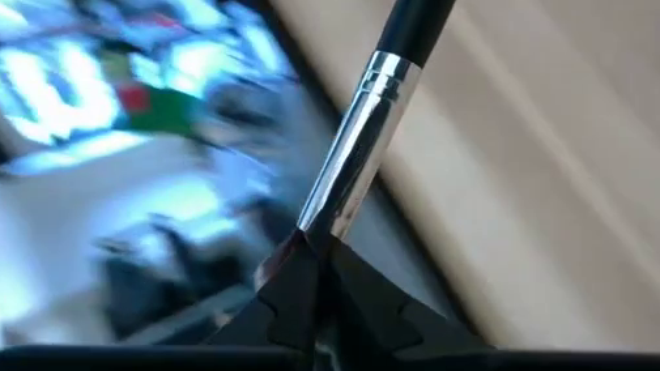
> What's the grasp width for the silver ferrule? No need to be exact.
11 millimeters
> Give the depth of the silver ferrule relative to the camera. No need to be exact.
91 millimeters
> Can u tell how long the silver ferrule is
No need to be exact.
43 millimeters
